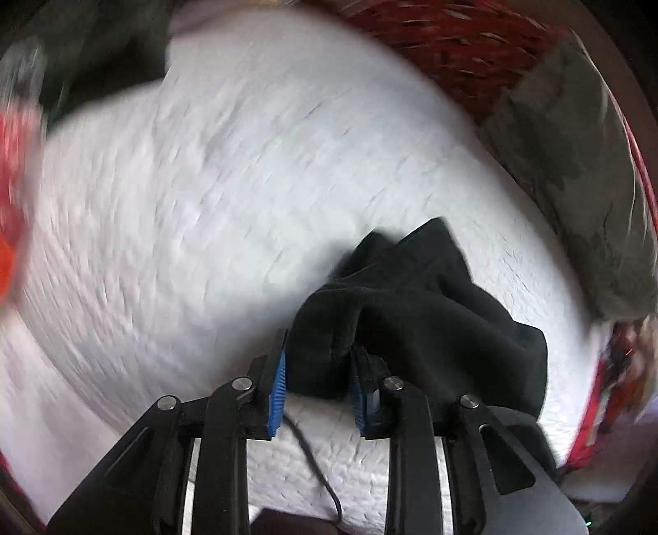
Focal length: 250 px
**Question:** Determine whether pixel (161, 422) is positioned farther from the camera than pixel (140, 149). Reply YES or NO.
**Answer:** NO

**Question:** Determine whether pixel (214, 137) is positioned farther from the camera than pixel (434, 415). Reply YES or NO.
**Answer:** YES

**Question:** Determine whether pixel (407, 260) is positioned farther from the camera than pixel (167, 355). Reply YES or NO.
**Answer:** YES

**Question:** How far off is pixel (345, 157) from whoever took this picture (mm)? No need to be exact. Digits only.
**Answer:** 188

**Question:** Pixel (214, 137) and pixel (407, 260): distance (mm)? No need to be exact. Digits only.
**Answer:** 165

